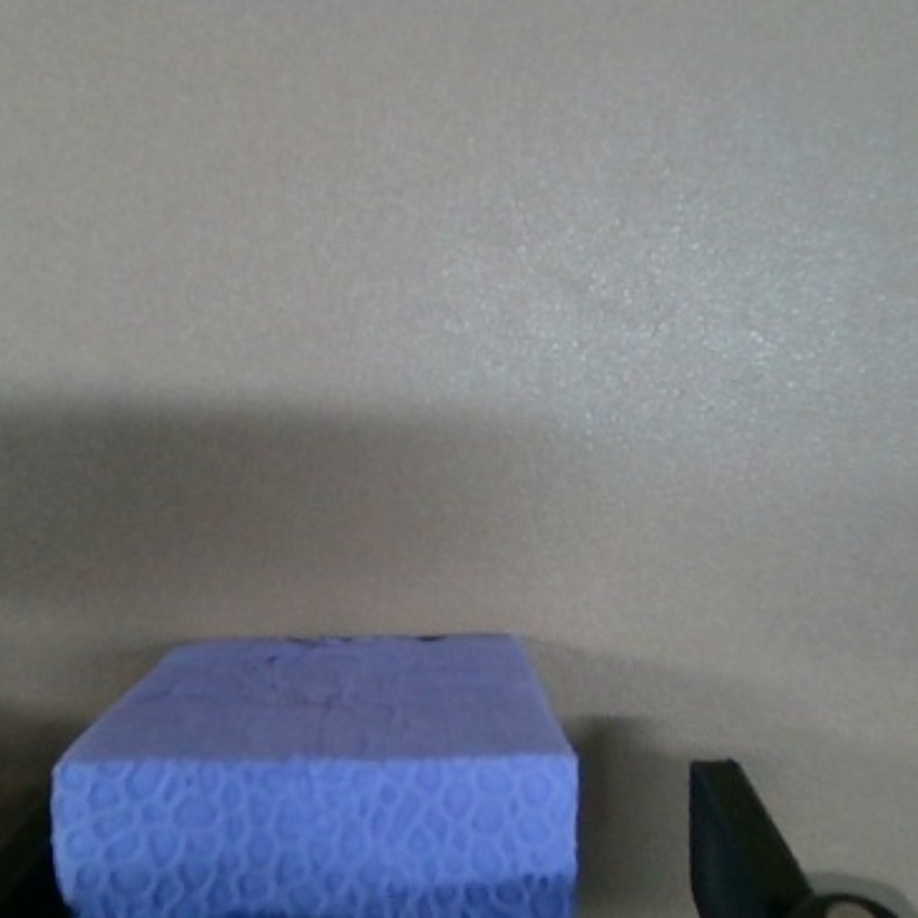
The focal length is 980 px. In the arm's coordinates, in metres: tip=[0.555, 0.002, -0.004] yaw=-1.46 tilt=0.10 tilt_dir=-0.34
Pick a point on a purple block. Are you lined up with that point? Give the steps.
Purple block: at (318, 826)
Going straight down, the gripper lands at: (407, 778)
Error right in the picture ≈ -0.009 m
Error up in the picture ≈ 0.015 m (measured parallel to the ground, though from here the point appears below the landing spot)
Picture right, in the arm's axes = (cos(yaw), sin(yaw)) = (cos(-1.46), sin(-1.46)) = (0.111, -0.994)
Picture up, in the arm's axes = (-sin(yaw), cos(yaw)) = (0.994, 0.111)
Move = error right × picture right + error up × picture up = -0.009 × (0.111, -0.994) + 0.015 × (0.994, 0.111) = (0.014, 0.011) m
Target = tip + move = (0.555, 0.002) + (0.014, 0.011) = (0.569, 0.013) m
Length of the move = √(0.014² + 0.011²) = 0.018 m
Lined up (within 0.02 m)? 0.018 < 0.02, so yes
